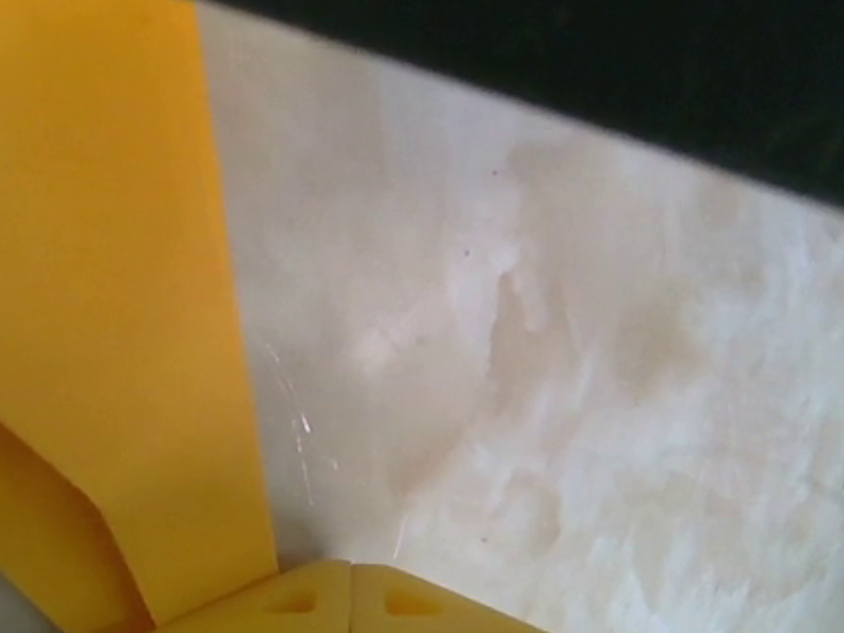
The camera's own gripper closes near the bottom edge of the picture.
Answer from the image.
Query: Would you need to slide right to line up with the orange-yellow paper located at (35, 528)?
A. Yes
B. No
Result: B. No
Query: I'd like to know the vertical offset, gripper frame, from my fingers' line to the orange-yellow paper located at (35, 528).
A. down 1.0 in
B. up 1.0 in
Result: B. up 1.0 in
Query: How far is the orange-yellow paper located at (35, 528) from me, looking through this camera?
A. 6.5 in
B. 2.7 in
C. 4.2 in
Result: B. 2.7 in
